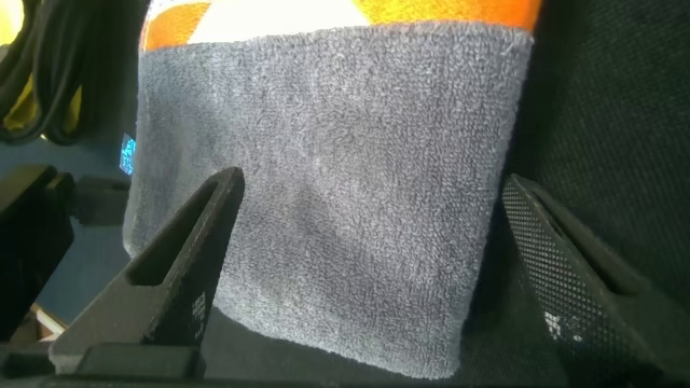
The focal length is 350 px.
The estimated depth of point (141, 238) from the camera is nineteen centimetres.
From the viewpoint of this photo, point (402, 251) is thirteen centimetres away.
The distance from the camera to point (18, 110) comes out to twenty-three centimetres.
Of point (485, 366) and point (368, 263), the shallower in depth is point (368, 263).
The Euclidean distance from point (141, 238) to point (325, 41) measures fourteen centimetres.
Point (402, 251) and point (485, 366) are eight centimetres apart.
